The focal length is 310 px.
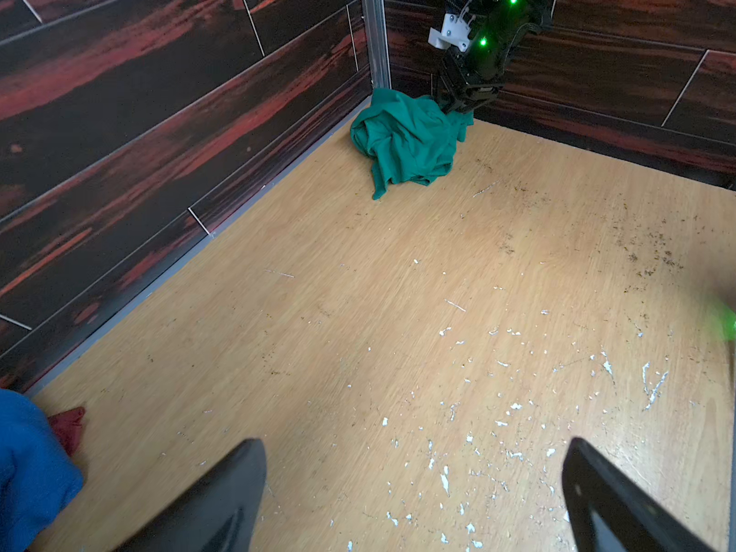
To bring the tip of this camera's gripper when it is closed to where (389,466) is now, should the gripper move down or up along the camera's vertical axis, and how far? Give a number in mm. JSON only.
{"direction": "down", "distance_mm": 130}

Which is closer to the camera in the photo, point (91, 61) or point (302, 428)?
point (302, 428)

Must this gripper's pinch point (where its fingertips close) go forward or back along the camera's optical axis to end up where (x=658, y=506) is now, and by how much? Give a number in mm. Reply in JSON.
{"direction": "back", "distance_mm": 40}

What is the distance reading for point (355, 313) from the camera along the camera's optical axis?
415 millimetres

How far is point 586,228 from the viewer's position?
1.430 ft

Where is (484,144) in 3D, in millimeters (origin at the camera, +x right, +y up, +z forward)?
(228, 240, 580)

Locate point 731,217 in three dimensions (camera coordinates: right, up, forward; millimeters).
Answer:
(549, 83, 408)

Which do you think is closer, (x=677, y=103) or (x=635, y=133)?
(x=677, y=103)

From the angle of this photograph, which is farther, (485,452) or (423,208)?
(423,208)

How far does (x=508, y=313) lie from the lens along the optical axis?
381mm

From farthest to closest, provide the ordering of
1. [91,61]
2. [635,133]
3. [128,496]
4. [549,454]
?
[635,133], [91,61], [128,496], [549,454]

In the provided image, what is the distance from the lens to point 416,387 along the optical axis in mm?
351

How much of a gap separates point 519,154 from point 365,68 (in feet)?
1.31

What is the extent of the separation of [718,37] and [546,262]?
0.37m

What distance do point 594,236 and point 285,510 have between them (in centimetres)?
50.7

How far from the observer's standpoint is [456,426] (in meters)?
0.32

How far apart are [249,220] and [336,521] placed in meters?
0.43

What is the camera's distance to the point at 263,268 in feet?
1.59

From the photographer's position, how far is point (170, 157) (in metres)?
0.47

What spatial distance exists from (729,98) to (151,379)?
87.9 cm

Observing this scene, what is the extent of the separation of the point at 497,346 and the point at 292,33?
572 millimetres

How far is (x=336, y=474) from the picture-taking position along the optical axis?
31.8cm

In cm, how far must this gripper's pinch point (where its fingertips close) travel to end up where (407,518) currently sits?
25.4

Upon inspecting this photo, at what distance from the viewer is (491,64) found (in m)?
0.44

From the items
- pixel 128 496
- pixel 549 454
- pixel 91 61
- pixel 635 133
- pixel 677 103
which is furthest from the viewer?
pixel 635 133

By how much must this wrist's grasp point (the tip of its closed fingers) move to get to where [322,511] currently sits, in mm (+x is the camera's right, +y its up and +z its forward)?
(-52, -160, 210)

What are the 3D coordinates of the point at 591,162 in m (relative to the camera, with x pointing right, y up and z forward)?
(0.401, 0.191, 0.513)
